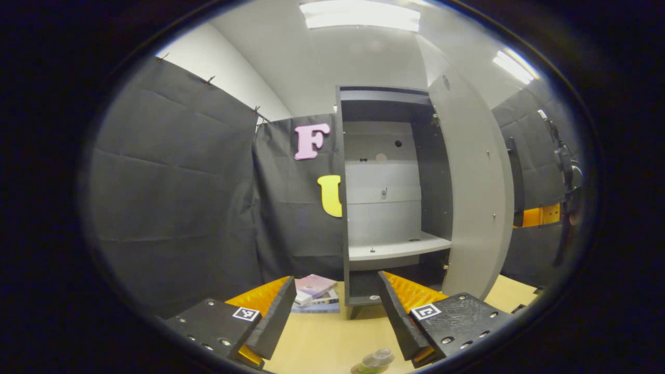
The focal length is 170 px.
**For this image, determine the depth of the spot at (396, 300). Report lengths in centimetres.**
Approximately 8.4 centimetres.

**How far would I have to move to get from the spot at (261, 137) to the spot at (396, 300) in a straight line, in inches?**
I get 36.3 inches.

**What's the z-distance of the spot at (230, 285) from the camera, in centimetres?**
46.6 centimetres or so.

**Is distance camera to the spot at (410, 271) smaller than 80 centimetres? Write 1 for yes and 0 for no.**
1

